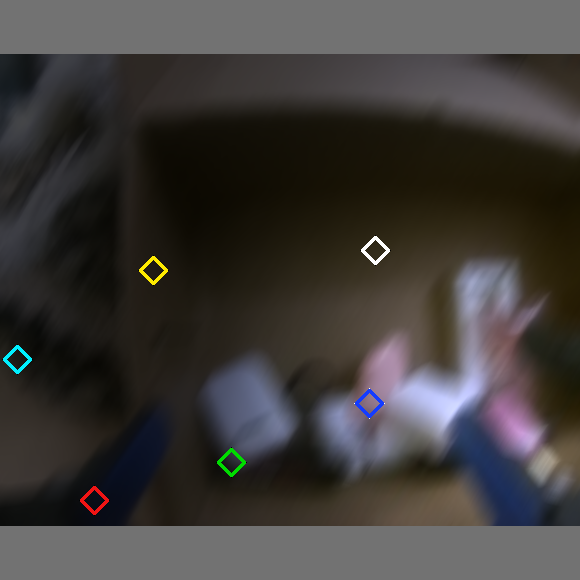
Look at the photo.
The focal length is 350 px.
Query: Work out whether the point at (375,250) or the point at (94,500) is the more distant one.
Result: The point at (375,250) is more distant.
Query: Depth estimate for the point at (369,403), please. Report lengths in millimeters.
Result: Roughly 191 millimeters.
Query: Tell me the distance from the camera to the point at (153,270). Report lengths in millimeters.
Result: It's about 141 millimeters away.
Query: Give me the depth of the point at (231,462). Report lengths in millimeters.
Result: Estimated at 191 millimeters.
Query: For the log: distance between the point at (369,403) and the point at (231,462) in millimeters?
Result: It's about 89 millimeters.
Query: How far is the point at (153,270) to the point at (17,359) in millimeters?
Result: approx 167 millimeters
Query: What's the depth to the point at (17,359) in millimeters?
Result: I'd say 201 millimeters.
